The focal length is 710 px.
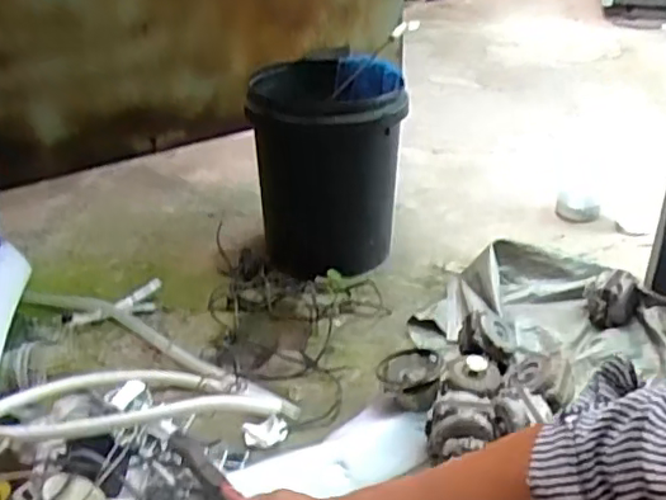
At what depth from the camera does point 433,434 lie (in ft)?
3.001

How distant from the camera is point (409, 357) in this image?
100.7cm

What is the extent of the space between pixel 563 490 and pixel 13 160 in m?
1.338

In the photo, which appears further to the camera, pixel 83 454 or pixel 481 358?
pixel 481 358

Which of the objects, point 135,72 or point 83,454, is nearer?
point 83,454

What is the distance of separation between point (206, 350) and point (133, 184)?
1.995 ft

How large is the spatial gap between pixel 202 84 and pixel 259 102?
29.5 cm

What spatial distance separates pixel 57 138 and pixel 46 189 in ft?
0.352

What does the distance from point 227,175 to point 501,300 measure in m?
0.765

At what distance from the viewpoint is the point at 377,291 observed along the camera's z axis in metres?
1.237

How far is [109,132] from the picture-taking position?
149.1 centimetres

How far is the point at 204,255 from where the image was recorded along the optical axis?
4.701 ft

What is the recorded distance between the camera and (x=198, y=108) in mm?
1514

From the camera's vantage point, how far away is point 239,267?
136.6cm

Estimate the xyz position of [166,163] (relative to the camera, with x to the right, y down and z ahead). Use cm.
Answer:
(-37.6, -19.7, 163.4)

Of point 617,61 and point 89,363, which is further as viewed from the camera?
point 617,61

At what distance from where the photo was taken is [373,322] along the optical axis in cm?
116.5

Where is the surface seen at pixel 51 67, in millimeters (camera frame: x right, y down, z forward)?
(-530, -343, 1370)

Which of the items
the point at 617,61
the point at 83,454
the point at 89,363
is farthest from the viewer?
the point at 617,61

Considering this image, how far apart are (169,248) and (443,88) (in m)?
1.234

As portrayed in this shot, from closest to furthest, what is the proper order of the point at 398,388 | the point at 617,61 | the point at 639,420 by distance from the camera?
the point at 639,420, the point at 398,388, the point at 617,61

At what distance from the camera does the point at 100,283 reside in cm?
133.3

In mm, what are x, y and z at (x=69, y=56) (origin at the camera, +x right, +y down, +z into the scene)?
(-496, -364, 1368)
